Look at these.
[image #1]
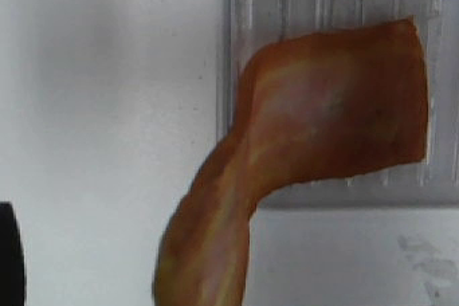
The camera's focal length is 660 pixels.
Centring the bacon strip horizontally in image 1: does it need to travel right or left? Left
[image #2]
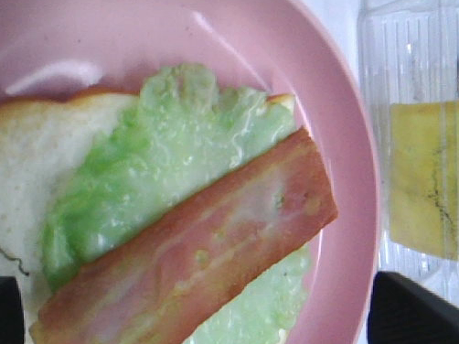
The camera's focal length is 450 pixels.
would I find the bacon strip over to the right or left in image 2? Left
